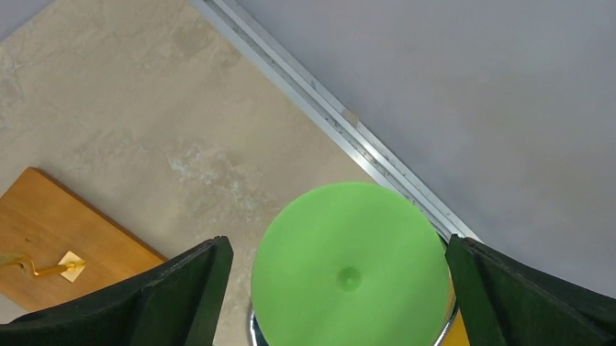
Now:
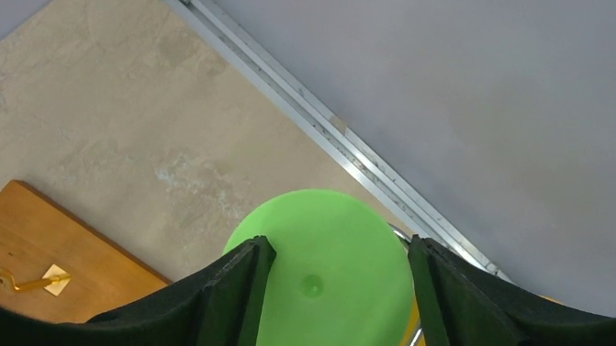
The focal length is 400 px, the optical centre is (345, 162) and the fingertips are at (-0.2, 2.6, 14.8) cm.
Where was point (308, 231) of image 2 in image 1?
[343, 224]
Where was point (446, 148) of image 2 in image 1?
[459, 143]
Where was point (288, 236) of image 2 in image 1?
[323, 229]
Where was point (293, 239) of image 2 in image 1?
[327, 232]
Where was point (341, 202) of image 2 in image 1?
[377, 196]
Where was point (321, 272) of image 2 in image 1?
[357, 265]
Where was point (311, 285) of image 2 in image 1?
[346, 278]
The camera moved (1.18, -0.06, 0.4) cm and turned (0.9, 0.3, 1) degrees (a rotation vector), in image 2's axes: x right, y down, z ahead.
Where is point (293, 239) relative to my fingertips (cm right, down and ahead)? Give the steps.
In image 1: (327, 232)
Lens distortion: small
Corrected for the turn = (327, 232) rotated by (-0.9, -0.3, -1) degrees = (326, 239)
Shift in x = 326 - 293 = 33 px
Pixels from centre = 326 - 345 = -19 px
Depth = (focal length × move right - pixels from centre × move ahead) / shift = (400 × 1.18 - (-19) × 0.4) / 33 = (472 - (-7.6)) / 33 = 479.6 / 33 = 14.5 cm
Right of the camera = (x - centre x) × depth / focal length = (293 - 345) × 14.5 / 400 = -1.9 cm
Down from the camera = (y - centre y) × depth / focal length = (239 - 162) × 14.5 / 400 = 2.8 cm
From the fingertips = (right, down, depth) - fingertips = (-1.9, 2.8, 14.5) - (-0.2, 2.6, 14.8) = (-1.7, 0.2, -0.3) cm
If I closed now, would that point be between the fingertips? yes
